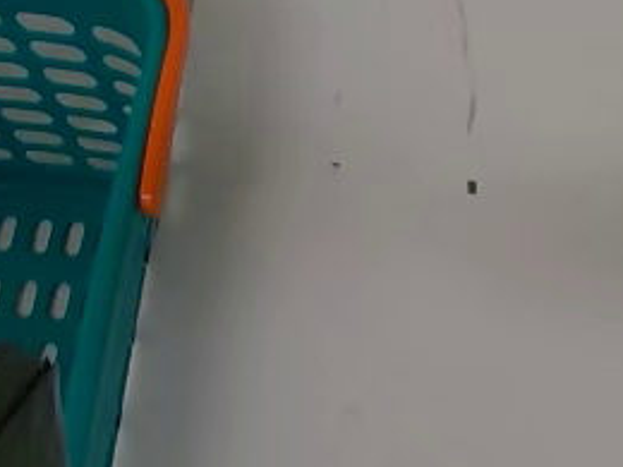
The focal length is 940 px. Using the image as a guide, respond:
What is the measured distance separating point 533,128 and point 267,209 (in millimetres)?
119

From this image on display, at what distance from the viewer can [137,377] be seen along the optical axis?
0.372 m

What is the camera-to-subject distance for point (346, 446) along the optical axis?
1.161 ft

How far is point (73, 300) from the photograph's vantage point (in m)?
0.539

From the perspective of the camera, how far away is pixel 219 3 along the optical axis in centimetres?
43.8

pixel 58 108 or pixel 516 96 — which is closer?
pixel 516 96

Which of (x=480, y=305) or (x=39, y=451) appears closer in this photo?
(x=39, y=451)

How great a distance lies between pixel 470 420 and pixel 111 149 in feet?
0.875

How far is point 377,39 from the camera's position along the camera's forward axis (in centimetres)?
42.5

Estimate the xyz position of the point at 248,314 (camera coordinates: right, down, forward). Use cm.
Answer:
(-2.4, 3.2, 37.8)

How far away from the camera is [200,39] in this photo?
432mm

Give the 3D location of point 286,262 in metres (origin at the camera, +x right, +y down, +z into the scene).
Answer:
(-0.009, 0.012, 0.386)

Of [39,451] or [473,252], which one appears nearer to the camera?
[39,451]

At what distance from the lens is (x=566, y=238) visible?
380 mm

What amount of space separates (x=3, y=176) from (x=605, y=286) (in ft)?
1.169

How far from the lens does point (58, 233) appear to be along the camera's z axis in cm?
55.7

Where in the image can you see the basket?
(109, 420)

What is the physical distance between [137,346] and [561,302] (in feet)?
0.552
